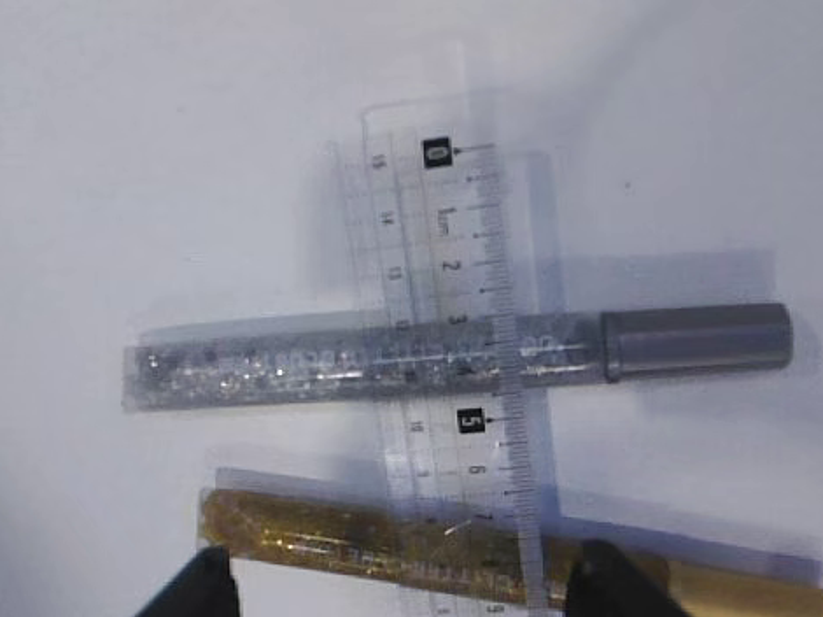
Query: You're looking through the wrist camera. How would you move to aim straight at the ruler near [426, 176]?
Result: The lateral and vertical move bringing the gripper in line with the ruler is 0.7 centimetres to the right and 4.1 centimetres up.
Query: Ignoring left-right and up-down, how far ahead of the fingers along the approach axis is the ruler?
Result: To be level with the ruler, the gripper must still advance 7.1 centimetres.
